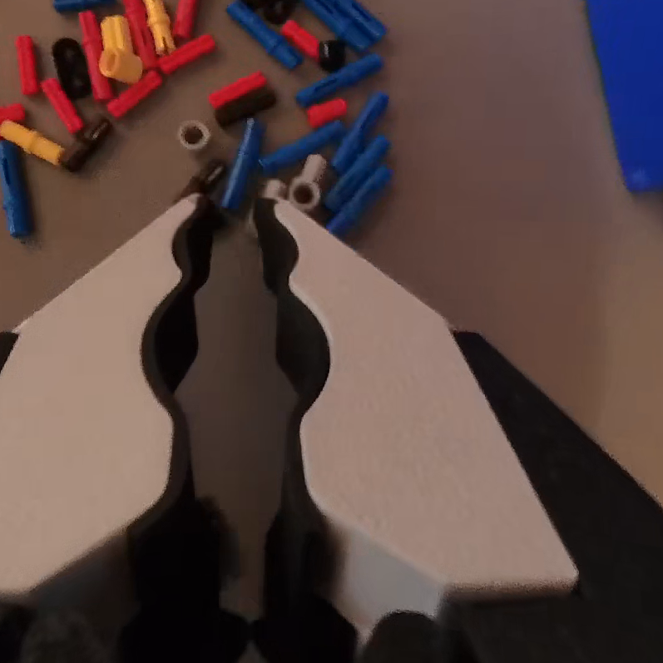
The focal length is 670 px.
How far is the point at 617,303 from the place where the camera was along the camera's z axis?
0.182 meters

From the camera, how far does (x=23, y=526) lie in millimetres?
67

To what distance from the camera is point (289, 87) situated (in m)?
0.170

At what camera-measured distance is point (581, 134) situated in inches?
7.24

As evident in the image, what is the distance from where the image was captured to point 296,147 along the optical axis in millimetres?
165

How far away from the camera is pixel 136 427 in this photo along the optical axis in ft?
0.259

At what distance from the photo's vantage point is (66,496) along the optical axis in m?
0.071

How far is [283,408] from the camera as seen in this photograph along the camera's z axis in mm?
166
